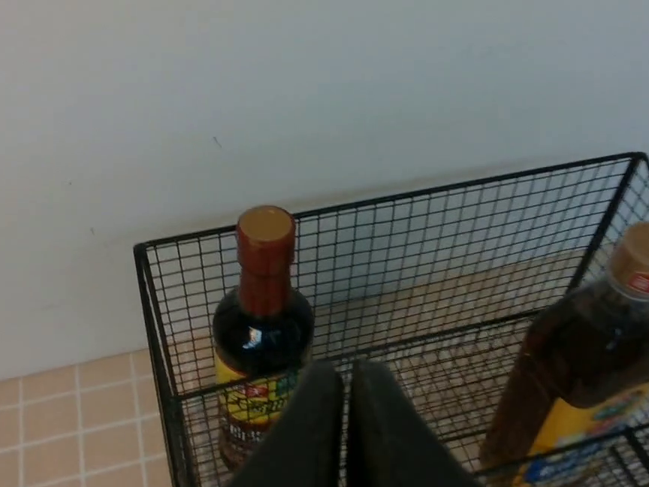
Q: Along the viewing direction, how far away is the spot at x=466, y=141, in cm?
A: about 54.6 centimetres
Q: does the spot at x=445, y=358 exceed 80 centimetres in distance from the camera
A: nope
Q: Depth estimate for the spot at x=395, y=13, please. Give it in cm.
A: about 44.0 centimetres
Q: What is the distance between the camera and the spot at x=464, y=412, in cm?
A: about 60.3 centimetres
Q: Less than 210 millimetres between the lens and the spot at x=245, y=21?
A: nope
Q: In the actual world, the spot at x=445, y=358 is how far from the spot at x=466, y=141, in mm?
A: about 217 millimetres
